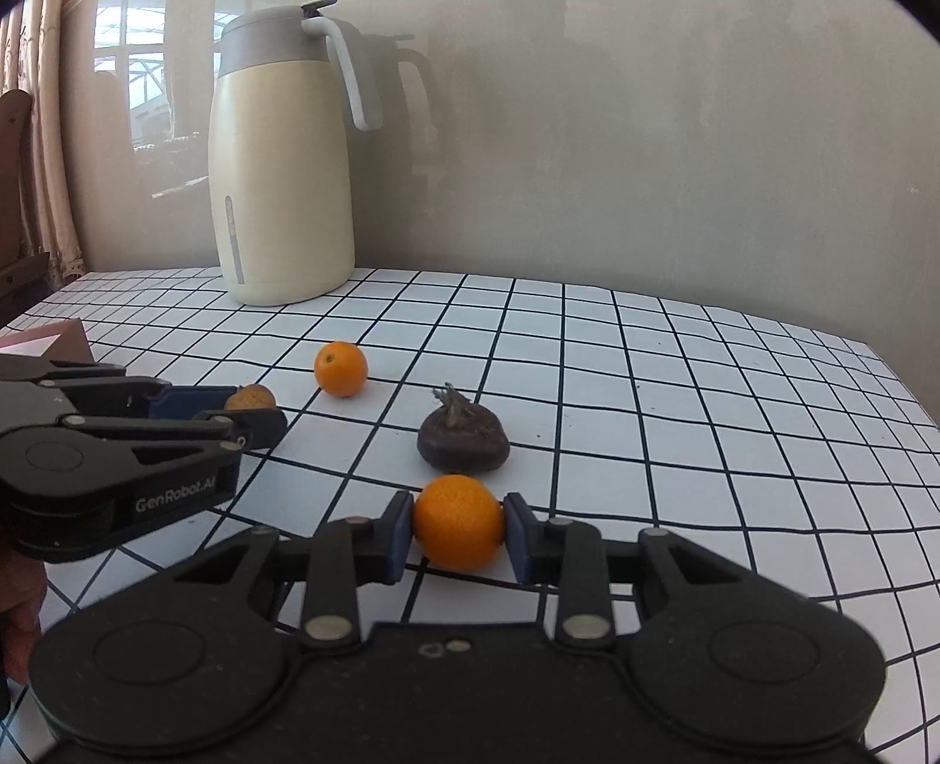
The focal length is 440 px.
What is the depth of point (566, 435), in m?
0.228
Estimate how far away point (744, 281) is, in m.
0.379
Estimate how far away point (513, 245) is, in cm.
42.4
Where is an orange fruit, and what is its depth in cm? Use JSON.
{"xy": [457, 522], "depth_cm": 12.5}
